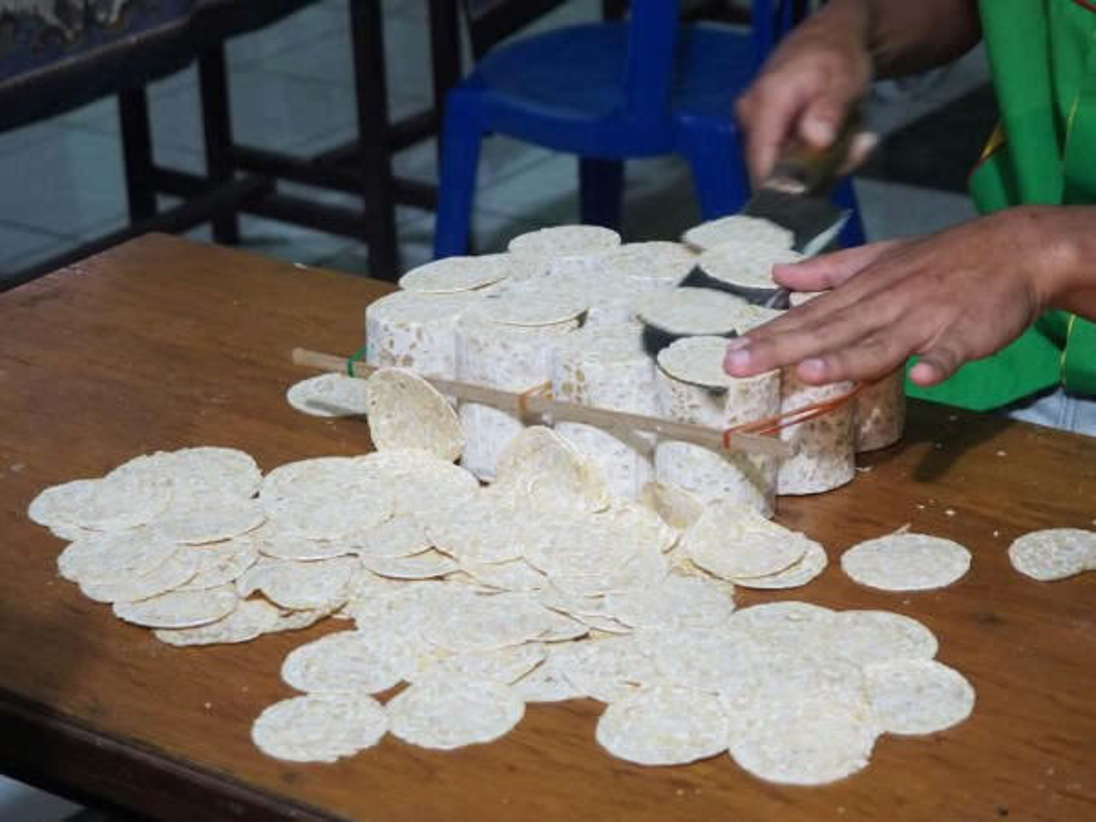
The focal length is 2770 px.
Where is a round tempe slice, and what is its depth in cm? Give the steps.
Pixel: (198, 472)
Edges: (115, 468), (262, 475)
Span in pixels = √((262 - 115)² + (475 - 468)²) = 147 px
Actual span ≈ 8.2 cm
Distance = focal length × actual span / span in pixels = 2770 × 8.2 / 147 = 154.5 cm
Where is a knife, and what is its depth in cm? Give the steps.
Pixel: (784, 210)
Edges: (654, 353), (859, 117)
Span in pixels = √((859 - 654)² + (353 - 117)²) = 313 px
Actual span ≈ 18.8 cm
Distance = focal length × actual span / span in pixels = 2770 × 18.8 / 313 = 166.4 cm
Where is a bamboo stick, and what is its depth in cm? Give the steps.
Pixel: (570, 411)
Edges: (293, 357), (793, 452)
Span in pixels = √((793 - 293)² + (452 - 357)²) = 509 px
Actual span ≈ 27.5 cm
Distance = focal length × actual span / span in pixels = 2770 × 27.5 / 509 = 149.7 cm
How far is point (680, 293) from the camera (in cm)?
157.2
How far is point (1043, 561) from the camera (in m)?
1.463
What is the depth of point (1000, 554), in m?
1.479
